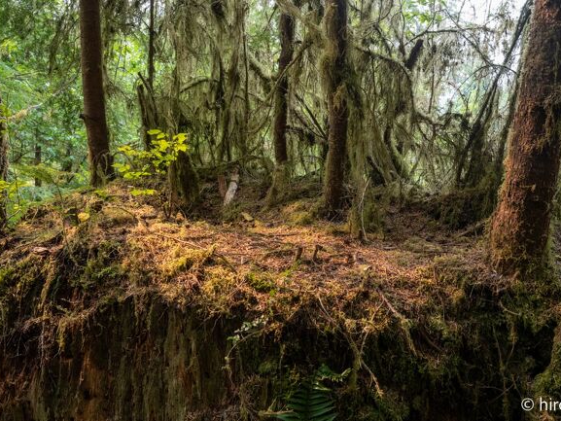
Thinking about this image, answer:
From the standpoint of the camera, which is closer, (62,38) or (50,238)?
(50,238)

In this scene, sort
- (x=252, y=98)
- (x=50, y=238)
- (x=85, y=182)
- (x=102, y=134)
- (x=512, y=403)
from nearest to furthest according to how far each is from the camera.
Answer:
(x=512, y=403), (x=50, y=238), (x=102, y=134), (x=252, y=98), (x=85, y=182)

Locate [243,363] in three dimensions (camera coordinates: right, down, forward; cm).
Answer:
(-28, 115, 279)

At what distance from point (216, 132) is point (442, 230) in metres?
3.85

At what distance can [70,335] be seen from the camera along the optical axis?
3.17m

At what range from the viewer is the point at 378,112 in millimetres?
5154

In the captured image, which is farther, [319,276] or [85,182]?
[85,182]

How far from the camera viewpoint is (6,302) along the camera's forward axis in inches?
130

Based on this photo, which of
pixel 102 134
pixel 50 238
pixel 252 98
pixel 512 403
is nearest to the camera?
pixel 512 403

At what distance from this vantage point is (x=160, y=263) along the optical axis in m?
3.29

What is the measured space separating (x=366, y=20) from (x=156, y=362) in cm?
467

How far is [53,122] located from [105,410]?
328 inches

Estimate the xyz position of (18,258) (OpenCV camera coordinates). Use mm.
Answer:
(-2445, 446, 3531)

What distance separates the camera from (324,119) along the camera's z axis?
19.9 ft

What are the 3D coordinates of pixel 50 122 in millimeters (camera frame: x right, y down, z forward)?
(-5689, -2164, 9304)

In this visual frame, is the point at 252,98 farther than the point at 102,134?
Yes

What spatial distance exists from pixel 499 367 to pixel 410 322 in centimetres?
86

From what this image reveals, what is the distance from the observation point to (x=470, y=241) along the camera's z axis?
4.23 m

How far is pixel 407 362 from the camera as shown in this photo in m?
2.80

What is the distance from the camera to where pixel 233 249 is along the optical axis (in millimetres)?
3722

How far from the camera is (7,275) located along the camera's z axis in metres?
3.38

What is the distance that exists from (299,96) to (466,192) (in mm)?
2919

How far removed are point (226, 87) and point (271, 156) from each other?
5.10 feet
